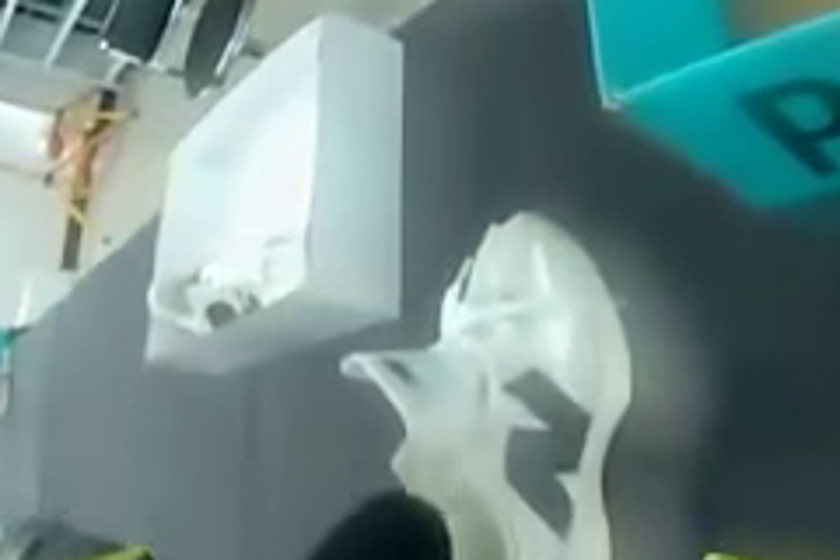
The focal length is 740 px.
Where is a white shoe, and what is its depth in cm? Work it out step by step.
Position in the image: (512, 404)
Edges: (401, 479), (632, 397)
Size in the image = sqrt((632 - 401)^2 + (479 - 397)^2) = 245 px
Real size: about 15.2 cm
Depth = focal length * real size / size in the image = 740 * 15.2 / 245 = 45.9 cm
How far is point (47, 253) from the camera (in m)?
4.513
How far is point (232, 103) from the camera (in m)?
0.819
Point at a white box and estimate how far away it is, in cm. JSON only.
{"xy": [278, 204], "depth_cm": 83.9}
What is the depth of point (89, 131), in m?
4.607
